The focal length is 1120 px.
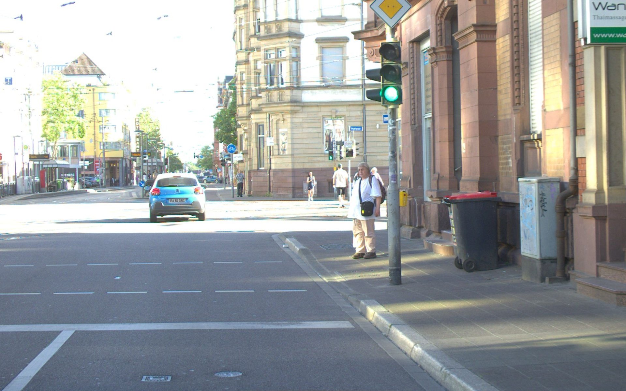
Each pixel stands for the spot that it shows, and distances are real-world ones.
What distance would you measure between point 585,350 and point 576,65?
5.31m

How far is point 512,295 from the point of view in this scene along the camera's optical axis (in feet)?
42.1

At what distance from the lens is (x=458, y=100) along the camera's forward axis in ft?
64.1

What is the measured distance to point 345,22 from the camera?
64.8 meters

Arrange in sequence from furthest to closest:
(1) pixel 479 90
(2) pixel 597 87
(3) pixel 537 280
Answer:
(1) pixel 479 90
(3) pixel 537 280
(2) pixel 597 87

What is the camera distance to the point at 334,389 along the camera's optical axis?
8.14m

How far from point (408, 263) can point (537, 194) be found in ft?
14.2

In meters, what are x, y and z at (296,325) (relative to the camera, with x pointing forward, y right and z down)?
(11.66, -0.15, 1.39)

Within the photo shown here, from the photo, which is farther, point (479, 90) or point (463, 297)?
point (479, 90)

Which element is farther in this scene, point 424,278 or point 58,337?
point 424,278

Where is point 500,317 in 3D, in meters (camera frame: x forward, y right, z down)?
(11.11, 1.89, 1.25)

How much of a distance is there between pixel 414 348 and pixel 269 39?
187ft

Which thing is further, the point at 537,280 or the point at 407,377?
the point at 537,280

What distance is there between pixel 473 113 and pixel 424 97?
4.53 meters

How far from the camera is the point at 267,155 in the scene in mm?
71972

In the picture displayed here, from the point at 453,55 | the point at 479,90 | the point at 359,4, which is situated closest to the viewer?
the point at 479,90

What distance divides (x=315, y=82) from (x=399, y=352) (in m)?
55.6

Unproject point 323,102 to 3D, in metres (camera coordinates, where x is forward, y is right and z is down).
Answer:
(64.93, 0.76, -5.13)

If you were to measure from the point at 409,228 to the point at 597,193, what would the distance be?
12.5 meters

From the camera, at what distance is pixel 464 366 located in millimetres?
8603

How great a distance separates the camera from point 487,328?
10.4 metres

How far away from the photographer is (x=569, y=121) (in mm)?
13895

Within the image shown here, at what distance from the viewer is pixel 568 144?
1384 cm
